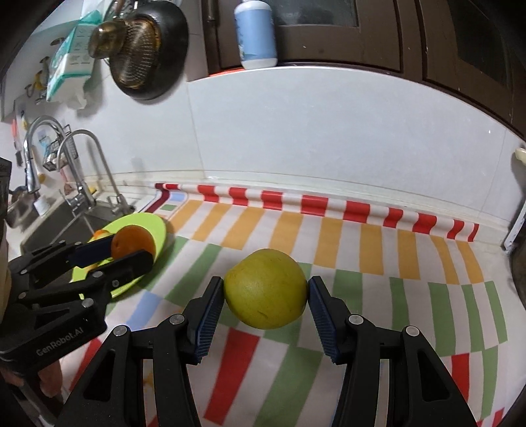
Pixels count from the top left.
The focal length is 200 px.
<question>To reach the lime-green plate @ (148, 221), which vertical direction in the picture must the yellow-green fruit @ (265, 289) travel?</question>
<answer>Up</answer>
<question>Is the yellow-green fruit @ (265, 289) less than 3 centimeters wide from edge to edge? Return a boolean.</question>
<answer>False</answer>
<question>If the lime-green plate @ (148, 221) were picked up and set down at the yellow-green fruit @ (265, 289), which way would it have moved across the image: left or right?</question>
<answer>Right</answer>
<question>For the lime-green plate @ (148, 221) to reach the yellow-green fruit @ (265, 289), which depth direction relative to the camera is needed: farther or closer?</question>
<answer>Closer</answer>
